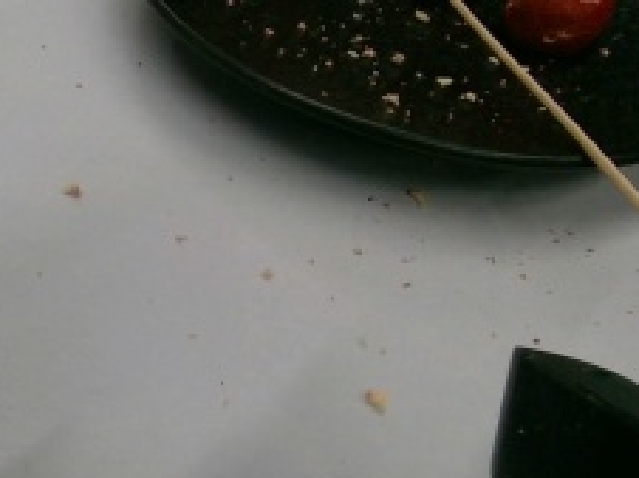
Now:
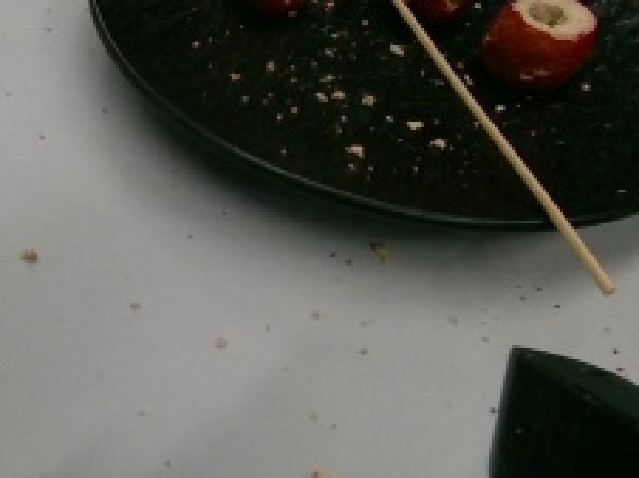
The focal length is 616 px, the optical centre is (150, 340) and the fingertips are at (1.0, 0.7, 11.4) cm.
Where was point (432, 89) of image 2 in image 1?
[457, 51]
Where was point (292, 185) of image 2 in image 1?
[335, 120]
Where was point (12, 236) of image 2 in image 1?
[54, 174]
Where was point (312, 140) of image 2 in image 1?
[348, 88]
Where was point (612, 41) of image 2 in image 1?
[627, 12]
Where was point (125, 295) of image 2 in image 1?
[170, 229]
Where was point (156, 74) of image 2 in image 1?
[196, 22]
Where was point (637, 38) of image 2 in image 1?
out of view
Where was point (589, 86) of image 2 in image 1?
[609, 51]
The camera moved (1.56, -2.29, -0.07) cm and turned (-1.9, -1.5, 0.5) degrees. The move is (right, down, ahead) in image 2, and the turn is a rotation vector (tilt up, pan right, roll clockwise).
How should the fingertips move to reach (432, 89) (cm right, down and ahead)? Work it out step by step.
Same point in image 1: (457, 51)
Lens distortion: small
Without the rotation = (457, 51) rotated by (1.9, 1.5, -0.5) degrees = (480, 19)
Parallax in y = 19 - 89 = -70 px
Pixels from centre = 19 - 340 = -321 px
Depth = (focal length * move down - pixels from centre * move ahead) / parallax = (616 * (-2.29) - (-321) * (-0.07)) / (-70) = (-1410.64 - 22.47) / (-70) = -1433.11 / (-70) = 20.5 cm
Right of the camera = (x - centre x) * depth / focal length = (432 - 150) * 20.5 / 616 = 9.4 cm
Down from the camera = (y - centre y) * depth / focal length = (89 - 340) * 20.5 / 616 = -8.4 cm
Offset = (right, down, depth) - fingertips = (9.4, -8.4, 20.5) - (1.0, 0.7, 11.4) = (8.4, -9.1, 9.1) cm
Is that point where the fingertips would close? no
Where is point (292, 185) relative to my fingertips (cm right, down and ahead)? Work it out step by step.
Same point in image 1: (335, 120)
Lens distortion: small
Without the rotation = (335, 120) rotated by (1.9, 1.5, -0.5) degrees = (353, 93)
Parallax in y = 93 - 185 = -92 px
Pixels from centre = 93 - 340 = -247 px
Depth = (focal length * move down - pixels from centre * move ahead) / parallax = (616 * (-2.29) - (-247) * (-0.07)) / (-92) = (-1410.64 - 17.29) / (-92) = -1427.93 / (-92) = 15.5 cm
Right of the camera = (x - centre x) * depth / focal length = (292 - 150) * 15.5 / 616 = 3.6 cm
Down from the camera = (y - centre y) * depth / focal length = (185 - 340) * 15.5 / 616 = -3.9 cm
Offset = (right, down, depth) - fingertips = (3.6, -3.9, 15.5) - (1.0, 0.7, 11.4) = (2.6, -4.6, 4.1) cm
Is that point where the fingertips would close? no
